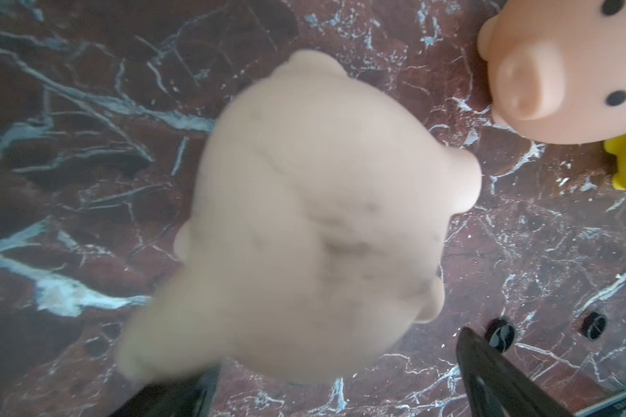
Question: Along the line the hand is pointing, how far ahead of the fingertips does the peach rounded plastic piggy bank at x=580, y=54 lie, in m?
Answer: 0.065 metres.

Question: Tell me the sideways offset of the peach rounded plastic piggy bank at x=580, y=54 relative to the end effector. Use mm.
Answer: 112 millimetres to the right.

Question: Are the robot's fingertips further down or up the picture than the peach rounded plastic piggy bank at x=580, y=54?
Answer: Down.

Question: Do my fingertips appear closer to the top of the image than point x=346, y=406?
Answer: Yes.

